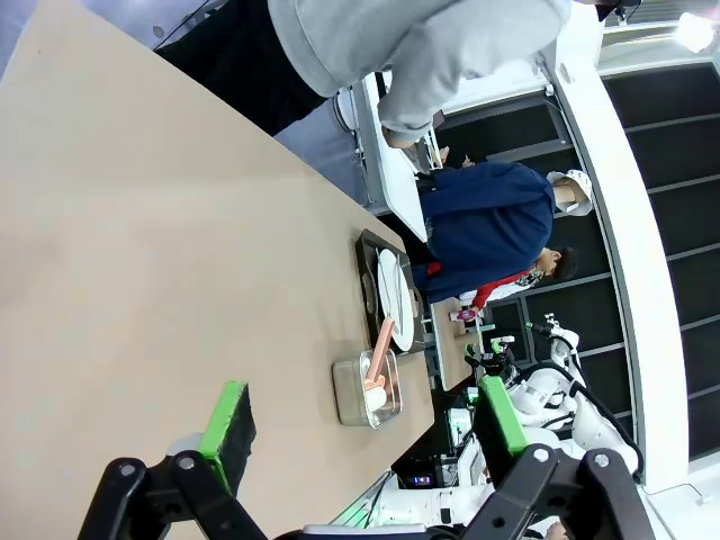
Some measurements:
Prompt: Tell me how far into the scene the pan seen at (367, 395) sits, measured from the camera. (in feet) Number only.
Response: 2.1

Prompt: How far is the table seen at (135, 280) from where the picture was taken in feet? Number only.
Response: 1.1

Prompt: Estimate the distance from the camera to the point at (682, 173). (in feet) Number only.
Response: 11.8

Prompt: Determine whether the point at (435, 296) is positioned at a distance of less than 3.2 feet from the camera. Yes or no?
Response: No

